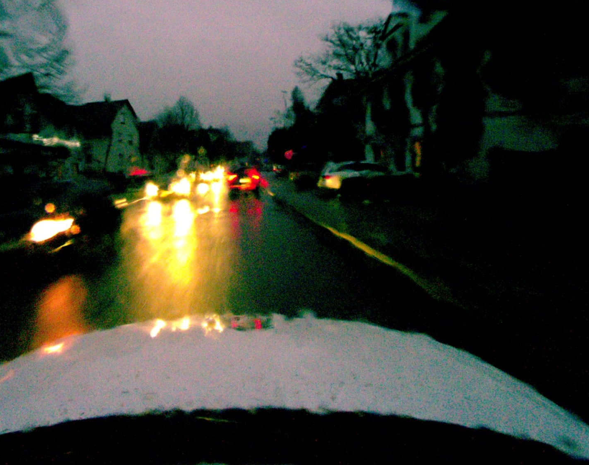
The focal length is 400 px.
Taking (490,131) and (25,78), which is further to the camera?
(490,131)

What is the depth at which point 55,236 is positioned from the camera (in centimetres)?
645

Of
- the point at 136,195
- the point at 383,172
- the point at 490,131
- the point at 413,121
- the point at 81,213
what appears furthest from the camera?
the point at 136,195

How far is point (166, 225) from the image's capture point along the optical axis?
34.8ft

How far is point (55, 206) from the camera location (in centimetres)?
643

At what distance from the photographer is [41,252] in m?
6.40

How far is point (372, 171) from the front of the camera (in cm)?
1861

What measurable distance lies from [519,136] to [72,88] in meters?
17.0

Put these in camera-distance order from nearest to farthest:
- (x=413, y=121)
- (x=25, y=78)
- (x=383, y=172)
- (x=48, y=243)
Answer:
(x=48, y=243) → (x=25, y=78) → (x=383, y=172) → (x=413, y=121)

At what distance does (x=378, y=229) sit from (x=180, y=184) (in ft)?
46.5

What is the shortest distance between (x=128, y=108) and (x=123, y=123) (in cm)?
233

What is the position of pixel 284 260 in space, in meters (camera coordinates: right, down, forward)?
(-0.19, 0.44, 6.80)

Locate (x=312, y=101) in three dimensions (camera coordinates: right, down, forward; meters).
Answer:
(1.58, -11.33, 34.62)

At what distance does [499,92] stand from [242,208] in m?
12.5

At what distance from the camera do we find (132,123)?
50.5 meters

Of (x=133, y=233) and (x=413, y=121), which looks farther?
(x=413, y=121)

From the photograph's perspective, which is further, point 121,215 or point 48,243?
point 121,215

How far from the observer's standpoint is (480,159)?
1710 cm

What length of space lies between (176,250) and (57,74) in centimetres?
822

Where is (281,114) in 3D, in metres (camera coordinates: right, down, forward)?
(-1.17, -10.59, 35.82)

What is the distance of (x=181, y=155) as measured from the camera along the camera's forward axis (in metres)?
46.0

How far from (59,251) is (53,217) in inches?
23.3

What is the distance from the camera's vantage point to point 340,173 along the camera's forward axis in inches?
732
